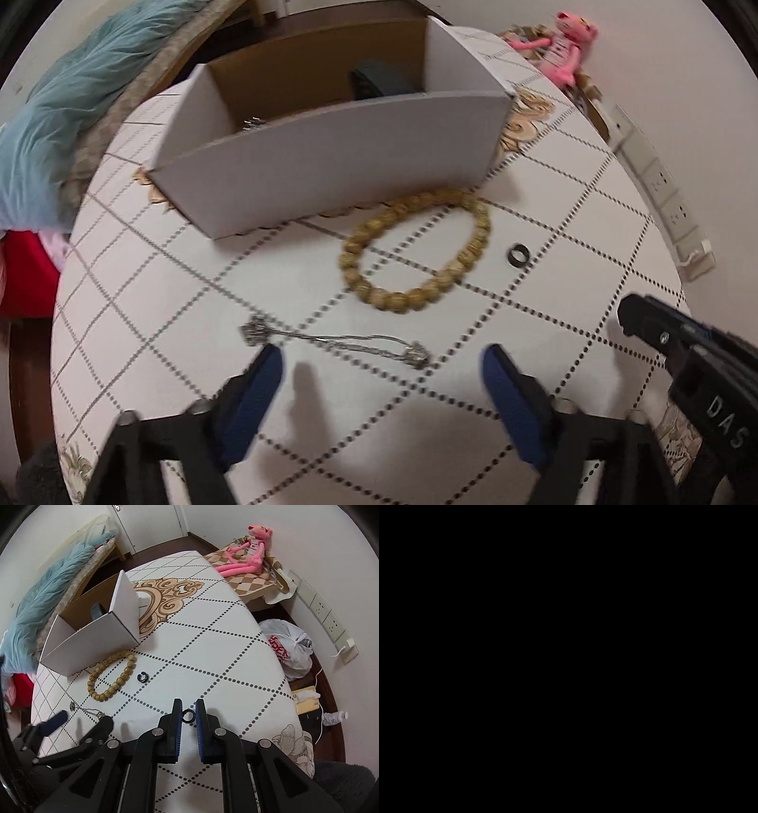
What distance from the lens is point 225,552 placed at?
616mm

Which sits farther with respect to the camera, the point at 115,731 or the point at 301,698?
the point at 301,698

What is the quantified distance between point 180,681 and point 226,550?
0.85m

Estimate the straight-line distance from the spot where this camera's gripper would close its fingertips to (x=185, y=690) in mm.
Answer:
30

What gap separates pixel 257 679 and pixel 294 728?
0.07m

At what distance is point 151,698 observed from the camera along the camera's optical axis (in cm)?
16.0

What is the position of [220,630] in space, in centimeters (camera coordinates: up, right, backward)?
(4.5, 4.1, -18.0)

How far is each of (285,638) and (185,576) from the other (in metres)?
0.41

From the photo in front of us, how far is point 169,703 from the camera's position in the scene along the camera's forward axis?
0.504 feet

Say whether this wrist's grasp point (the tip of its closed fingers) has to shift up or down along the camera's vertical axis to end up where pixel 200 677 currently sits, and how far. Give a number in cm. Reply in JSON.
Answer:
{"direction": "up", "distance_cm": 2.4}

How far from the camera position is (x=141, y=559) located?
1466 millimetres

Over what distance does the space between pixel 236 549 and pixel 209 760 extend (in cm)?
86.4

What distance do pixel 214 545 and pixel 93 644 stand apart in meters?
1.56

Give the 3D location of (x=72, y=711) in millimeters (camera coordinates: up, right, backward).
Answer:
(-76, -190, -177)

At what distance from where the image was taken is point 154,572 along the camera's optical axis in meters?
0.29

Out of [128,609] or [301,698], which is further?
[301,698]

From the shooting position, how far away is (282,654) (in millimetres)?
421

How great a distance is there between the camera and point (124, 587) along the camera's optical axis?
18.1 centimetres

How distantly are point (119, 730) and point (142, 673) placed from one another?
0.08m

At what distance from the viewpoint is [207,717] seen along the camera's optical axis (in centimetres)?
9.3

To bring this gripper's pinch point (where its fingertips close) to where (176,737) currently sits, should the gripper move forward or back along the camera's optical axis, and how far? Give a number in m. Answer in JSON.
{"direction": "back", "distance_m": 0.053}

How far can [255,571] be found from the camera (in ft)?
1.80

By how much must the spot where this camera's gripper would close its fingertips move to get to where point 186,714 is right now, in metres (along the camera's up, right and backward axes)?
(-0.013, -0.003, -0.016)

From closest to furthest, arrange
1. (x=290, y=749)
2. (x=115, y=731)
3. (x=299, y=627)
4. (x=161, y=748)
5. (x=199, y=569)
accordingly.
(x=161, y=748) → (x=290, y=749) → (x=115, y=731) → (x=199, y=569) → (x=299, y=627)

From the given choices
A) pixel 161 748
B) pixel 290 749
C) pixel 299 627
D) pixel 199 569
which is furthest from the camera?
pixel 299 627

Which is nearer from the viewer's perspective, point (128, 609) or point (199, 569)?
point (128, 609)

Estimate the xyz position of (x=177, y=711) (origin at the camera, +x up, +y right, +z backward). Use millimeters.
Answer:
(-32, -8, -100)
